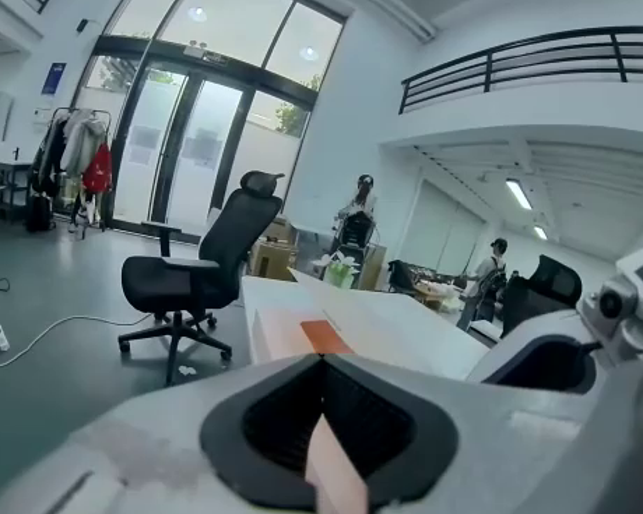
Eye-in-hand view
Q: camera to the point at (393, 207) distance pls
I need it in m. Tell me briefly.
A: 3.47m, roughly.
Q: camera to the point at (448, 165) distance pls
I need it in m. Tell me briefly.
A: Estimated at 3.35m.
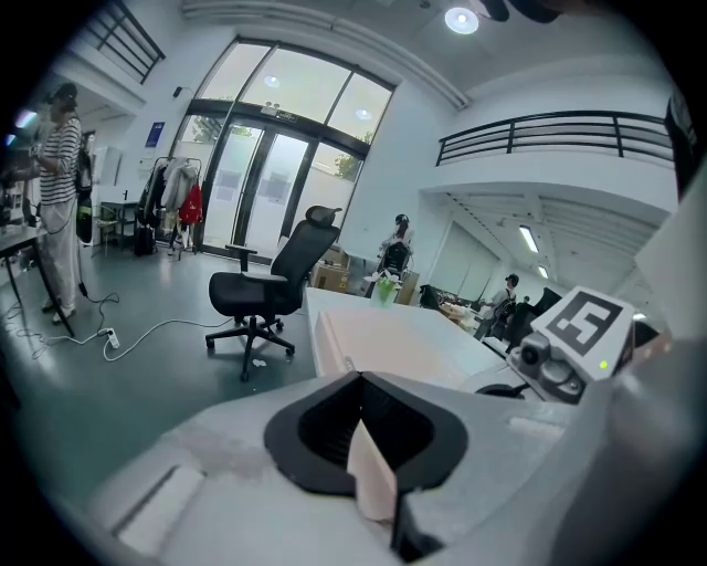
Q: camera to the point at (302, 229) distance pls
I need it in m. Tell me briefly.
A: 1.22m, roughly.
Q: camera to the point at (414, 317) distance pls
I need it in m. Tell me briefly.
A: Estimated at 0.65m.
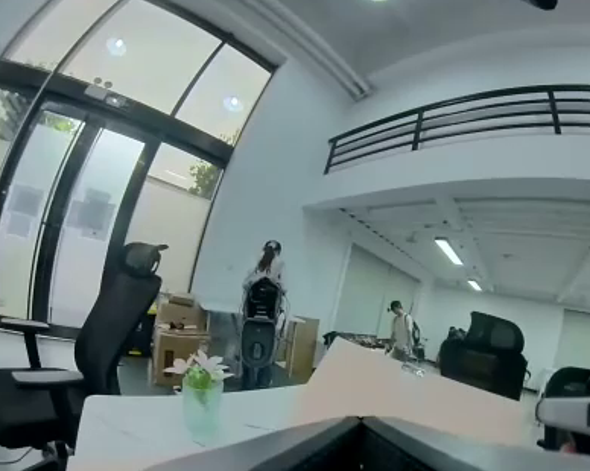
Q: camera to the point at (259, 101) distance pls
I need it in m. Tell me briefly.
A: 3.25m, roughly.
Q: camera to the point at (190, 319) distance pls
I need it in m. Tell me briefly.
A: Estimated at 2.21m.
